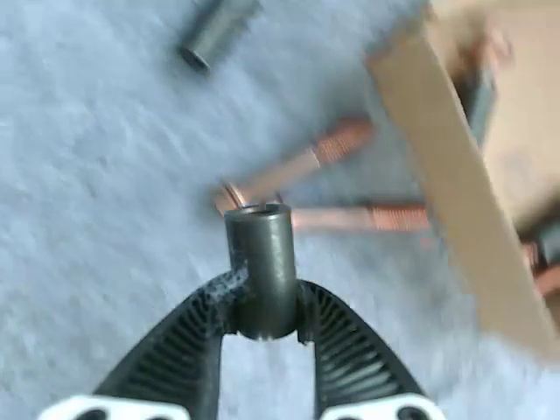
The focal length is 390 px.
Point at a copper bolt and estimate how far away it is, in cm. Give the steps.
Location: (353, 133)
Edges: (216, 205), (371, 124)
Apparent size = √((371 − 216)² + (205 − 124)²) = 175 px
Real size ≈ 7.5 cm
Depth = focal length × real size ÷ apparent size = 390 × 7.5 ÷ 175 = 16.7 cm
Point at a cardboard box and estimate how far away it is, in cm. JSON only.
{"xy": [479, 194], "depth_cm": 14.2}
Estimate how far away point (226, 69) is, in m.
0.164
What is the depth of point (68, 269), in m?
0.156
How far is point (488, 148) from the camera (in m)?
0.184
